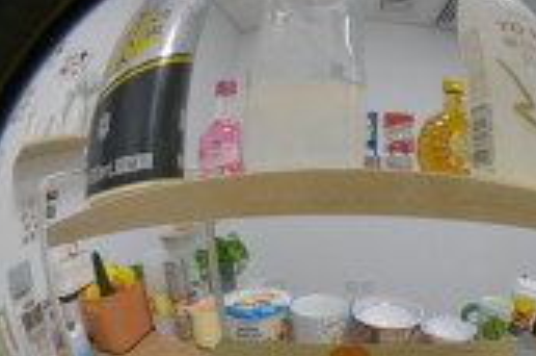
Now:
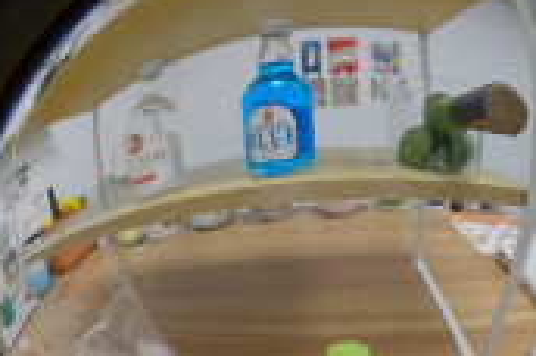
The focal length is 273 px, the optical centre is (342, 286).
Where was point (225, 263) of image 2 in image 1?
out of view
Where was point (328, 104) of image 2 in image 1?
hidden
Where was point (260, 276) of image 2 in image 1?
out of view
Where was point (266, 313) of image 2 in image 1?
out of view
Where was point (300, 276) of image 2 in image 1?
out of view
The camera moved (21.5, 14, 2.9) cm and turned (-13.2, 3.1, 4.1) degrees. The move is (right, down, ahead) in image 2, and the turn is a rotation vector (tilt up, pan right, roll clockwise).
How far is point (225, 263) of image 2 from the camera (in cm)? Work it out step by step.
Same point in image 1: out of view, so can't triangulate
Depth by eye: about 39.6 cm
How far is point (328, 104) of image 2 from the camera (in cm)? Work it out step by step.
Same point in image 1: hidden, so can't triangulate
Depth by eye: about 153.7 cm
